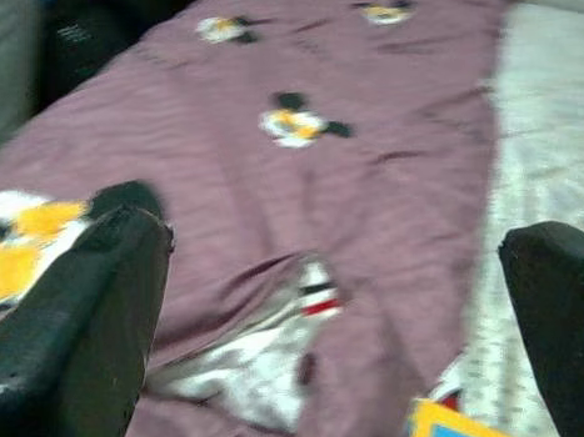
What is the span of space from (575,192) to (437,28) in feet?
1.562

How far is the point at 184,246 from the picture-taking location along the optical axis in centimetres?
55.0

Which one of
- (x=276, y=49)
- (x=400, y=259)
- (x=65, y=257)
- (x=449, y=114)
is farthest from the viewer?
(x=276, y=49)

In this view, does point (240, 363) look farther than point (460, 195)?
No

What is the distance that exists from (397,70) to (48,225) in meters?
0.613

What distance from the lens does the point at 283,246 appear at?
0.555 metres

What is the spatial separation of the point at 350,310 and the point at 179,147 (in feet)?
1.206

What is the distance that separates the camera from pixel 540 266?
8.8 cm

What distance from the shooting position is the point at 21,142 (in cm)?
68.1

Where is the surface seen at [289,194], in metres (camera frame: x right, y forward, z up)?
(-0.003, 0.622, 0.029)

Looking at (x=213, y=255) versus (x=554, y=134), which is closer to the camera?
(x=213, y=255)

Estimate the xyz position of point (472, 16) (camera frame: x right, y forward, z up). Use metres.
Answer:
(0.376, 1.065, 0.422)

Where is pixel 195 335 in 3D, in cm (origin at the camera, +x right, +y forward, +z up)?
(-7.8, 42.0, -9.5)

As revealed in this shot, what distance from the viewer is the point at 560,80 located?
38.03 inches

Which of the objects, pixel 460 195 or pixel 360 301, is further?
pixel 460 195

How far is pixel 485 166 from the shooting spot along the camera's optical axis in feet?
2.339

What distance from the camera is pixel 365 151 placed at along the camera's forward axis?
2.306ft

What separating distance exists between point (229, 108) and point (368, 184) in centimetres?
25.6

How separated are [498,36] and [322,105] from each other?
0.487 metres

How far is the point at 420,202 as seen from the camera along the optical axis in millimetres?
615

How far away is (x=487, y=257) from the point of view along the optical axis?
59.7 cm

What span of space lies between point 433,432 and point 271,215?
0.935 feet

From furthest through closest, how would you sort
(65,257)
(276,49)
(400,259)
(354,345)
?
(276,49)
(400,259)
(354,345)
(65,257)
